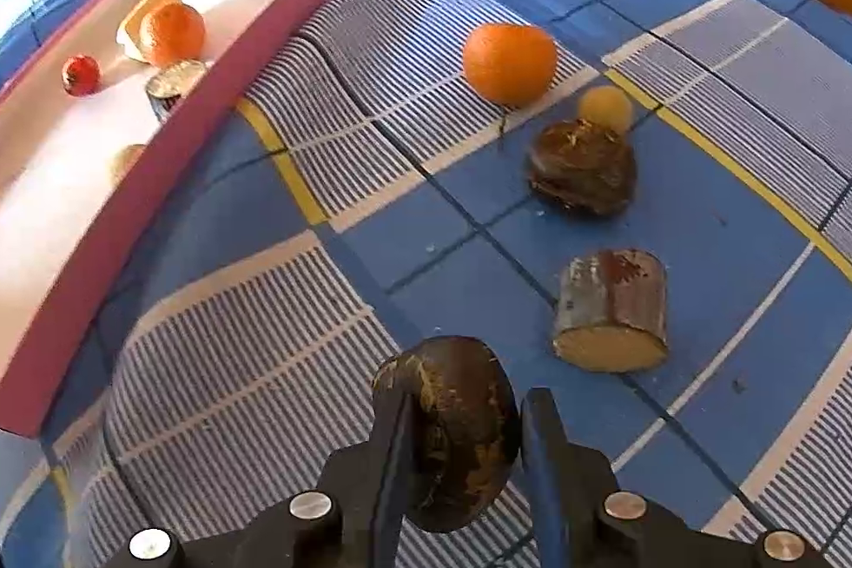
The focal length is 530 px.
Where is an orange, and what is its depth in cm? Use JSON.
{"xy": [508, 60], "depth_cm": 21.2}
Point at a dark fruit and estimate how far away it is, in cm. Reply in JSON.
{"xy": [469, 420], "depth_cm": 10.9}
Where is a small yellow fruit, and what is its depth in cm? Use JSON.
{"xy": [604, 107], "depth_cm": 21.3}
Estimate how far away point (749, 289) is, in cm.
18.5
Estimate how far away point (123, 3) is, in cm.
31.2
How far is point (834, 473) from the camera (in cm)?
14.4
